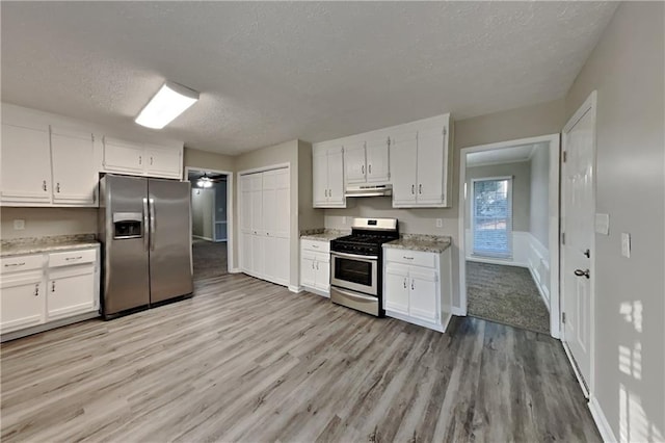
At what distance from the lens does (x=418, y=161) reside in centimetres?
316

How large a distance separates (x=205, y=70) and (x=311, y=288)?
315 centimetres

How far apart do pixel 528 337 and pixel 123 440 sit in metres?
3.53

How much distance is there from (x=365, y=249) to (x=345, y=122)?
1674 mm

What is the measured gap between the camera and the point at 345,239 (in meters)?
3.56

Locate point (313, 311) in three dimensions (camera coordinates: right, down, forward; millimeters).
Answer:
(-259, 1209, 3322)

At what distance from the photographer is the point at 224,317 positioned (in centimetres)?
312

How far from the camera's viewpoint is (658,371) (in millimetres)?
1042

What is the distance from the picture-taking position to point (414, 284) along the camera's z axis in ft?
9.56

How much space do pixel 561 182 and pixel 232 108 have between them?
11.9 feet

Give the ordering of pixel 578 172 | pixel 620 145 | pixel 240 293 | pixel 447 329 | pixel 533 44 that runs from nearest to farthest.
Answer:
pixel 620 145, pixel 533 44, pixel 578 172, pixel 447 329, pixel 240 293

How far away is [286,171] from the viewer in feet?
13.7

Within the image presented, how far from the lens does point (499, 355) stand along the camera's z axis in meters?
2.33

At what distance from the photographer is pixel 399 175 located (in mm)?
3320

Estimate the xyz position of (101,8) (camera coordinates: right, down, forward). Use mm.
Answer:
(-1313, -1206, 1402)

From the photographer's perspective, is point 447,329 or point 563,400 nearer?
point 563,400

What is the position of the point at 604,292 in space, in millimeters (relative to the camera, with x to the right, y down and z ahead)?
(1716, 449, 1560)

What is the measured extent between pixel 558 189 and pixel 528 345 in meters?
1.64

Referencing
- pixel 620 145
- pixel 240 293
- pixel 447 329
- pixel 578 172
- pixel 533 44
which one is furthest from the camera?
pixel 240 293

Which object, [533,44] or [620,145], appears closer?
[620,145]

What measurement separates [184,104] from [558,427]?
155 inches

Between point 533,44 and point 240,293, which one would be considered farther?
point 240,293

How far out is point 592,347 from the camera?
1.70 metres
